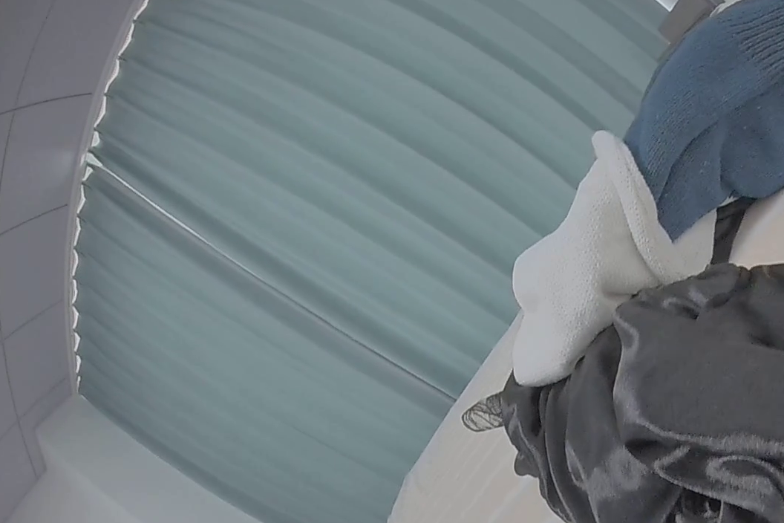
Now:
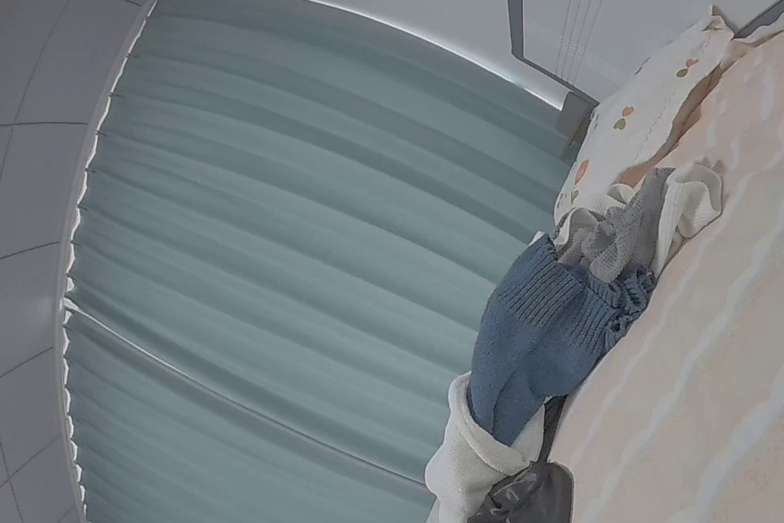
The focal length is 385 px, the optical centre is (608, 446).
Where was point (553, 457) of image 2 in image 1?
[750, 263]
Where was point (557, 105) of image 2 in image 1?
[668, 4]
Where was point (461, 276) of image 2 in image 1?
[528, 169]
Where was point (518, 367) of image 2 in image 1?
[722, 120]
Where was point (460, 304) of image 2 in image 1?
[522, 198]
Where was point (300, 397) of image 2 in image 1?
[322, 275]
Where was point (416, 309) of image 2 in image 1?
[468, 194]
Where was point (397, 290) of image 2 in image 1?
[452, 169]
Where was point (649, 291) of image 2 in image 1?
out of view
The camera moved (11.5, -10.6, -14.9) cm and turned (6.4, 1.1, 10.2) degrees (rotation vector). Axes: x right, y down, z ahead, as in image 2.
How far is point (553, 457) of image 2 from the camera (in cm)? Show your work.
In image 1: (750, 263)
Lens distortion: too large to triangulate
Estimated depth ≈ 37.4 cm
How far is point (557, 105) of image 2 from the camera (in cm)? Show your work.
In image 1: (668, 4)
Lens distortion: too large to triangulate
Estimated depth ≈ 111.2 cm
